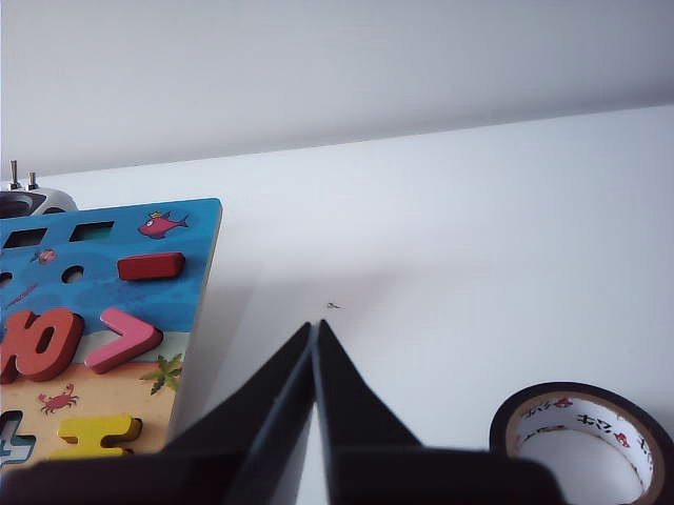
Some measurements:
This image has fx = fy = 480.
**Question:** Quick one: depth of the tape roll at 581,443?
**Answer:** Roughly 18.6 cm from the viewpoint.

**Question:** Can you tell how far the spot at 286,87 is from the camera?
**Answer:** Its depth is about 51.1 cm.

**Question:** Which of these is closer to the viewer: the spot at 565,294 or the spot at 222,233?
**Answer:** the spot at 565,294

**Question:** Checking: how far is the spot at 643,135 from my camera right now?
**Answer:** The depth is 42.4 cm.

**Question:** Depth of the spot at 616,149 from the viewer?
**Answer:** Estimated at 40.8 cm.

